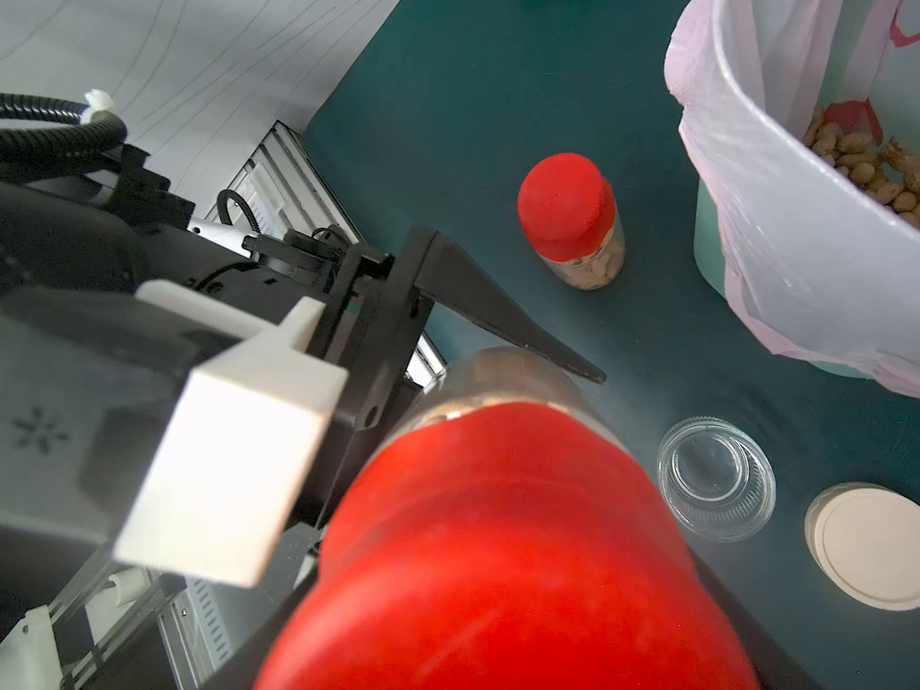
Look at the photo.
* **the red lid at pixel (566,199) aperture needed (cm):** 6.8
* **the red lid at pixel (566,199) depth (cm):** 28.0
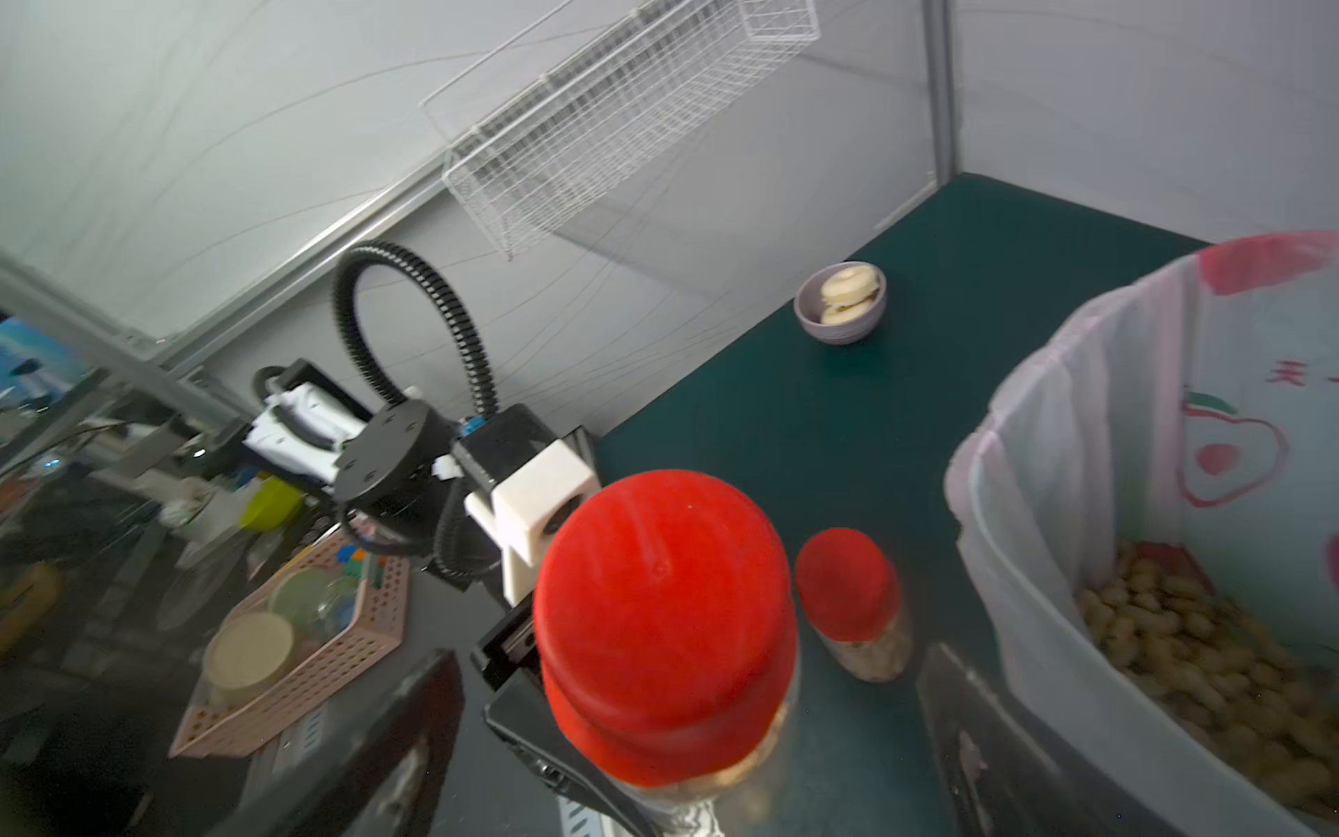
* **the grey bowl at pixel (844,333) depth (cm):** 61.2
